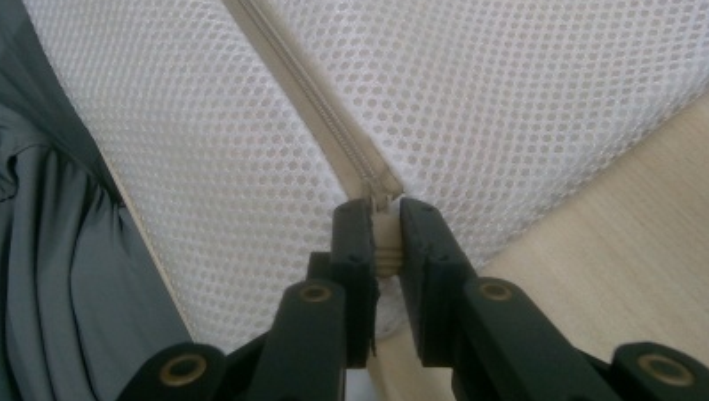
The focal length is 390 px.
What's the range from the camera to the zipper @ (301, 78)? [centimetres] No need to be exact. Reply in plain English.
The distance between the lens and the zipper @ (301, 78) is 12 centimetres.
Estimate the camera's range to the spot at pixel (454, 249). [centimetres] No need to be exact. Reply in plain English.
The spot at pixel (454, 249) sits 8 centimetres from the camera.
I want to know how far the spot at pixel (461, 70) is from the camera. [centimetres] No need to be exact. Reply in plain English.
The spot at pixel (461, 70) sits 12 centimetres from the camera.
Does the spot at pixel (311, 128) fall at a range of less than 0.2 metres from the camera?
yes
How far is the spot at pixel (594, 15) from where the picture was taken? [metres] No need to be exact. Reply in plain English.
In camera coordinates, the spot at pixel (594, 15) has a depth of 0.13 metres.
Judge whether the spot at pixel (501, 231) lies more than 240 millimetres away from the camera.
no
